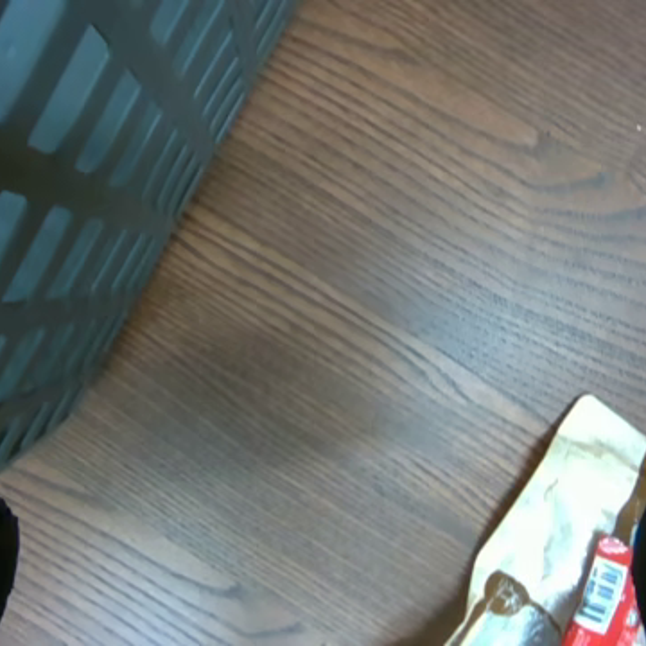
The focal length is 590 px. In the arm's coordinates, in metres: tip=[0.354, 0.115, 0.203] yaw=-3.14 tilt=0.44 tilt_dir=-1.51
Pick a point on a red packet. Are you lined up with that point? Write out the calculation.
Red packet: at (614, 618)
Where the gripper would land: (323, 382)
Error right in the image ≈ 0.142 m
Error up in the image ≈ -0.108 m
Image right, in the arm's axes = (cos(yaw), sin(yaw)) = (cos(-3.14), sin(-3.14)) = (-1.000, -0.002)
Image up, in the arm's axes = (-sin(yaw), cos(yaw)) = (0.002, -1.000)
Move = error right × image right + error up × image up = 0.142 × (-1.000, -0.002) + (-0.108) × (0.002, -1.000) = (-0.142, 0.108) m
Target = tip + move = (0.354, 0.115) + (-0.142, 0.108) = (0.212, 0.223) m
Length of the move = √((-0.142)² + 0.108²) = 0.178 m
Lined up (within 0.02 m)? 0.178 ≥ 0.02, so no
